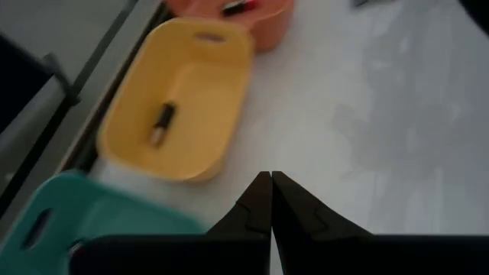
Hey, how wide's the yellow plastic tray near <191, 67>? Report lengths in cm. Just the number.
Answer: 11.0
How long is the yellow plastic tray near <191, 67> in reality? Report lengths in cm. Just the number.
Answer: 16.2
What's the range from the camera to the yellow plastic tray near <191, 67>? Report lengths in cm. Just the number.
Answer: 28.8
